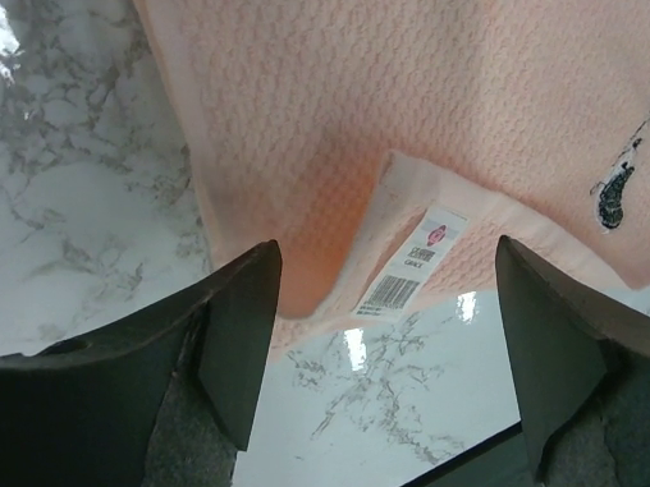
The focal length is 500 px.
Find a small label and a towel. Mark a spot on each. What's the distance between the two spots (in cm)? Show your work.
Small label: at (439, 230), depth ≈ 17.9 cm
Towel: at (513, 55), depth ≈ 18.2 cm
Offset in the image plane ≈ 6.9 cm
Depth offset = 18.2 − 17.9 = 0.3 cm
Total distance = √(offset in the image plane² + depth offset²) = √(6.9² + 0.3²) = 6.9 cm
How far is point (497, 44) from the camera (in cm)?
17.6
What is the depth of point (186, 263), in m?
0.166
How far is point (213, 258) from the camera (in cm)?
16.7
